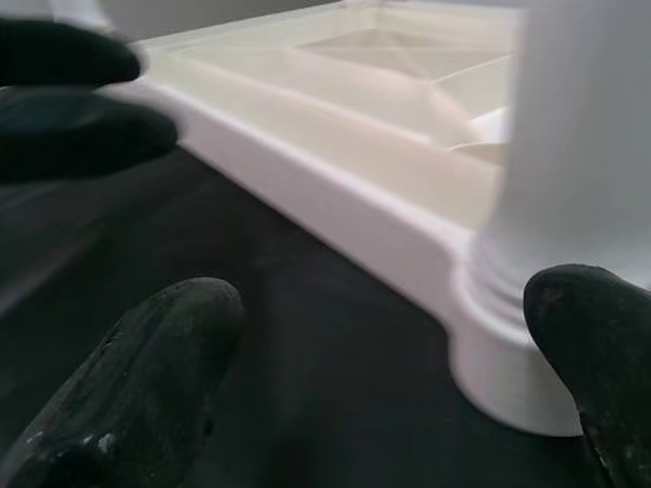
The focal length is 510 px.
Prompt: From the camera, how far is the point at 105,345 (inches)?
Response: ~2.9 inches.

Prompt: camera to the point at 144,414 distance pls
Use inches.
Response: ~2.5 inches.

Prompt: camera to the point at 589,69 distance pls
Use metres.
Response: ~0.090 metres.

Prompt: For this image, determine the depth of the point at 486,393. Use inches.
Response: ~5.6 inches.

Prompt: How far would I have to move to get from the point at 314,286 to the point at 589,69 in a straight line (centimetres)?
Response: ~13.3 centimetres.

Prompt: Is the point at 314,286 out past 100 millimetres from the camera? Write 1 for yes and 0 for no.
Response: 1

